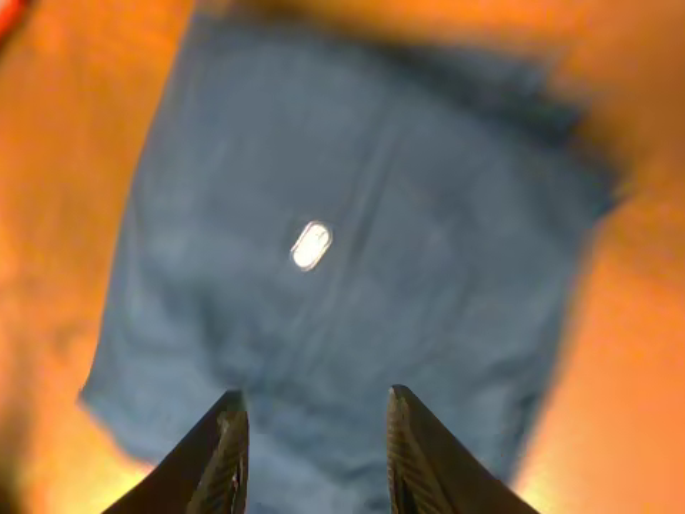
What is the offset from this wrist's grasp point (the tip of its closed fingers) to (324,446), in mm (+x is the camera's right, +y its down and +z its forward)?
(-5, 77, 179)

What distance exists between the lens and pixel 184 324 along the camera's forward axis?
0.31 m

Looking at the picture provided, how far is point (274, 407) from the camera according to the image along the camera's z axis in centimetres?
28.5

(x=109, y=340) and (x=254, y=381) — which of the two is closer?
(x=254, y=381)

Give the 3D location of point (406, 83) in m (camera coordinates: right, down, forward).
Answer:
(0.035, -0.097, 0.261)

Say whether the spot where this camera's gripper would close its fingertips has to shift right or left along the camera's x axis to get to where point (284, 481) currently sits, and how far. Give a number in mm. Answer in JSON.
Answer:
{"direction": "left", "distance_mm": 30}

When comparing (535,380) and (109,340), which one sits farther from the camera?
(109,340)

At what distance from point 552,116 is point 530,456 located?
169mm

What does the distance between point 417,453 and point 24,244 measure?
1.348 ft

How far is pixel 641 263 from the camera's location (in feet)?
0.72

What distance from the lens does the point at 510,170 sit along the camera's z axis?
24.1cm

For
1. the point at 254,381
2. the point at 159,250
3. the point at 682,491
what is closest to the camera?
the point at 682,491

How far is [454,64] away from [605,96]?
2.94 inches

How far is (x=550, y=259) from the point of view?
0.23 m

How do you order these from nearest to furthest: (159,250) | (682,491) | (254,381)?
(682,491)
(254,381)
(159,250)

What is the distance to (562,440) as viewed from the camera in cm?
23.1

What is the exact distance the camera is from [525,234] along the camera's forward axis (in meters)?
0.24

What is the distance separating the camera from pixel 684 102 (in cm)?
21.7

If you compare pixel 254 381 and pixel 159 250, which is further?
pixel 159 250

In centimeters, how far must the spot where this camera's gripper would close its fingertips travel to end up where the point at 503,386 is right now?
17.3

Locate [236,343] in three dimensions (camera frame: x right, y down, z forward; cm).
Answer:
(-6.9, 5.6, 29.6)

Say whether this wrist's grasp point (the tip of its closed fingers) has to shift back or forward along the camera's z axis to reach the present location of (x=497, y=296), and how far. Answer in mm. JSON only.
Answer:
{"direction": "forward", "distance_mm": 148}

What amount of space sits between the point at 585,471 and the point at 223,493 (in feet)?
0.71

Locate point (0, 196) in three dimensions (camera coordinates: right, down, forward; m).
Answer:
(-0.298, -0.053, 0.382)

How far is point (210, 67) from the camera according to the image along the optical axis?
30.7 cm

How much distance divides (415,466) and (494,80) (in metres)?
0.22

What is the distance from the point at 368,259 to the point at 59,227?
0.850 ft
